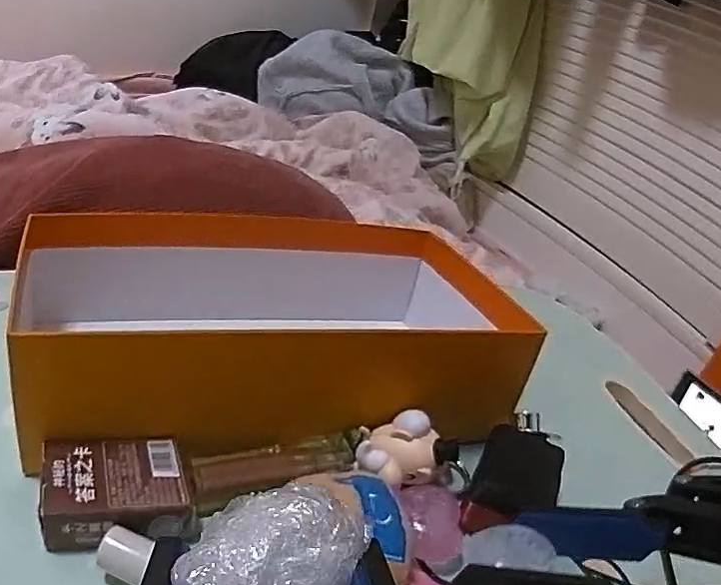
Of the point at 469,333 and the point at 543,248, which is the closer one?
the point at 469,333

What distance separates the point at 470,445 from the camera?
1.012 feet

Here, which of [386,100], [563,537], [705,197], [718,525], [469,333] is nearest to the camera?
[718,525]

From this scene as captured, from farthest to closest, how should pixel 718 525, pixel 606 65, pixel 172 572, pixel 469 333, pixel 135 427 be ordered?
pixel 606 65 → pixel 469 333 → pixel 135 427 → pixel 718 525 → pixel 172 572

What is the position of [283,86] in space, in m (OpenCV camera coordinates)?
(-0.150, -0.442, 1.252)

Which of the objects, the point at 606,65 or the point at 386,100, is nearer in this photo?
the point at 606,65

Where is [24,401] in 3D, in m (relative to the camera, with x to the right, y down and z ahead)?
(-0.122, 0.037, 0.198)

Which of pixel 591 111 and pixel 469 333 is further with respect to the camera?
pixel 591 111

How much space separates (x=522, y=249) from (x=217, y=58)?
750mm

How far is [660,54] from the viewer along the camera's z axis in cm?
83.7

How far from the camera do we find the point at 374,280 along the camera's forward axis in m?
0.388

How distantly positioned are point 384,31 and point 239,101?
450mm

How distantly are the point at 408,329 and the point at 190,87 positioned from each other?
107.6 centimetres

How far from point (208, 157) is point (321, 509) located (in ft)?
1.276

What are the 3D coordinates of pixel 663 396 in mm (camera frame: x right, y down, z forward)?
(237, 70, 430)

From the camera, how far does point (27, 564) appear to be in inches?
6.92

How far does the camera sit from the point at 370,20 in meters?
1.506

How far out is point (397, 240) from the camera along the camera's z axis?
38.1 cm

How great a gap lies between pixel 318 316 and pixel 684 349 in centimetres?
66.5

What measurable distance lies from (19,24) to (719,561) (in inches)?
57.00

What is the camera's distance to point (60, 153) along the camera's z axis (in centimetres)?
44.6

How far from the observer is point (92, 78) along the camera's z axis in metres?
0.904

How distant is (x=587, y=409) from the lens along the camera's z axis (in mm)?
377
